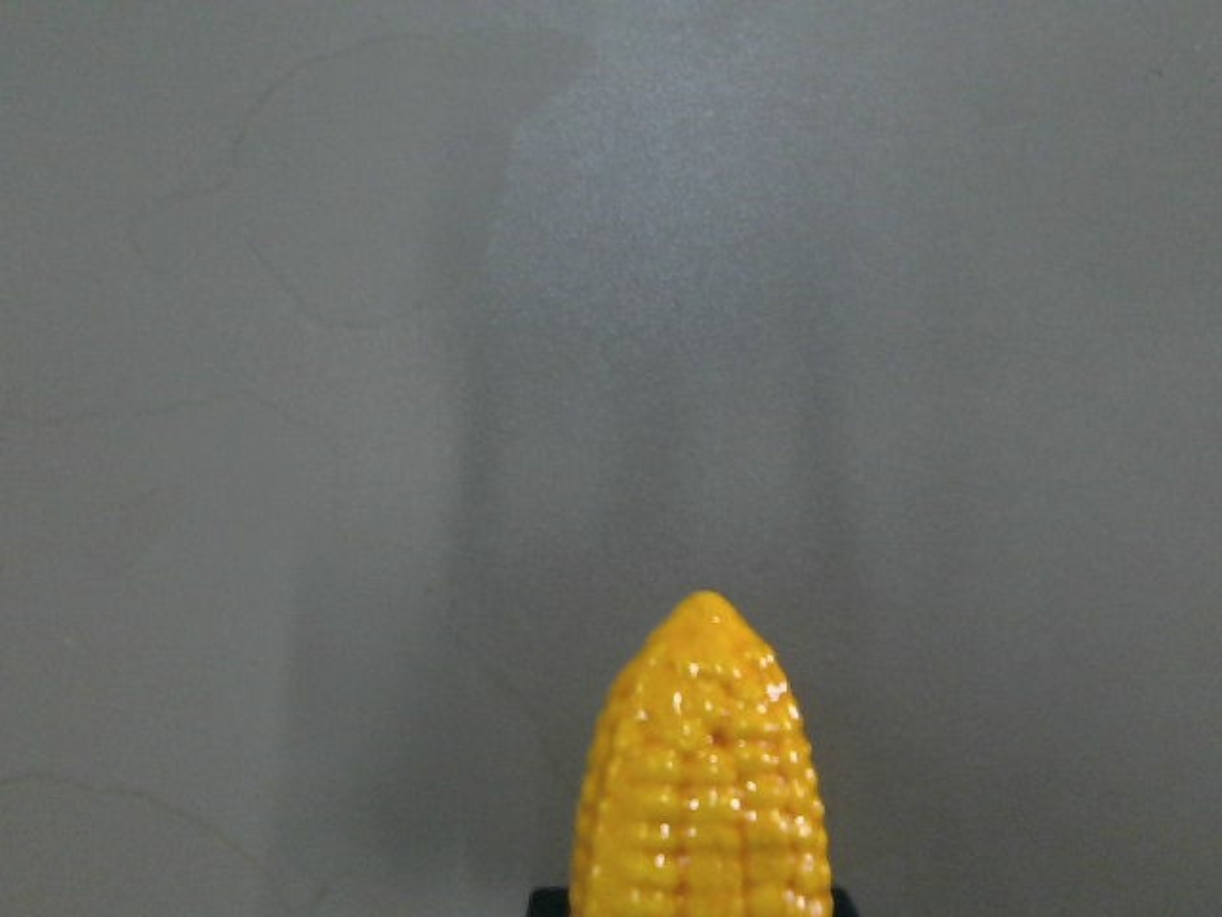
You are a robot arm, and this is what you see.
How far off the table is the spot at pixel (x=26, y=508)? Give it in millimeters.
0mm
